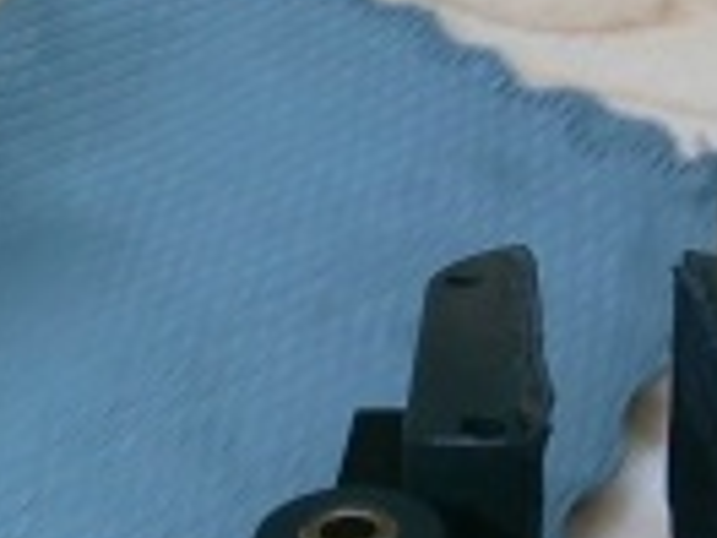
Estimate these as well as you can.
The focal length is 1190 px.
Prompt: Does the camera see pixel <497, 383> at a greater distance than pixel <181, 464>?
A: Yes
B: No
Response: B

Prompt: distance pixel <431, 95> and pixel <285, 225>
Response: 28 mm

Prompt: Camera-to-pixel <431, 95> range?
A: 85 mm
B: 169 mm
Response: B

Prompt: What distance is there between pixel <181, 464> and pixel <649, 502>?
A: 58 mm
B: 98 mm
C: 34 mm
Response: A

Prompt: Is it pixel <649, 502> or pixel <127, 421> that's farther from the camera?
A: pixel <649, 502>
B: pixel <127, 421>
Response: B

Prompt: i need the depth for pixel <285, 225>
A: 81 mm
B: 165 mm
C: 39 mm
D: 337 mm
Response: B

